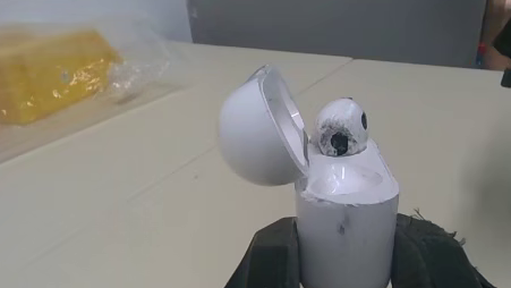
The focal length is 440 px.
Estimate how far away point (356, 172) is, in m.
0.083
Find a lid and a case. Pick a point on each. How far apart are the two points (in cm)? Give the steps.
Lid: pixel (264, 126), depth ≈ 7.9 cm
Case: pixel (342, 226), depth ≈ 8.0 cm
Gap across the image ≈ 2.3 cm
Depth gap = 8.0 - 7.9 = 0.1 cm
Distance = sqrt(gap across the image^2 + depth gap^2) = sqrt(2.3^2 + 0.1^2) = 2.3 cm
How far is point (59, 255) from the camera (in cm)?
25.8
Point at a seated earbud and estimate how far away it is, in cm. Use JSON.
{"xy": [340, 128], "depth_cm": 8.4}
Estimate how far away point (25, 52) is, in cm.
43.3
